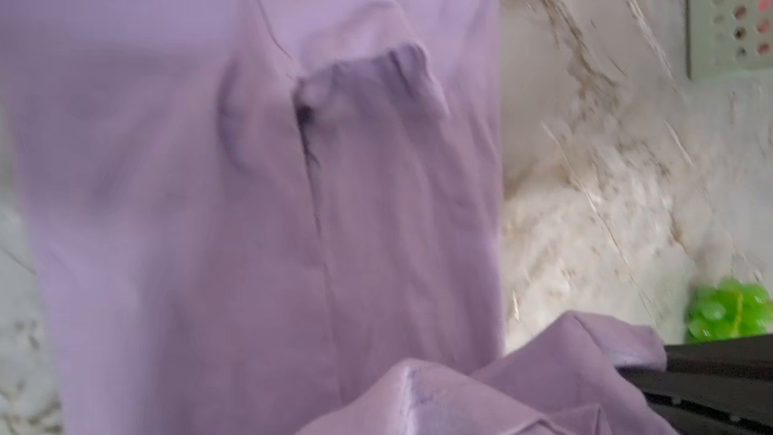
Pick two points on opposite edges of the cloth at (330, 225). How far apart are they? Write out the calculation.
True span ~ 22.8 cm
Edges: (29, 225), (498, 225)
Apparent span = 498 - 29 = 469 px
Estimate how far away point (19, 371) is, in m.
0.15
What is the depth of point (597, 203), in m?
0.32
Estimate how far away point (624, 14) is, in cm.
31.4
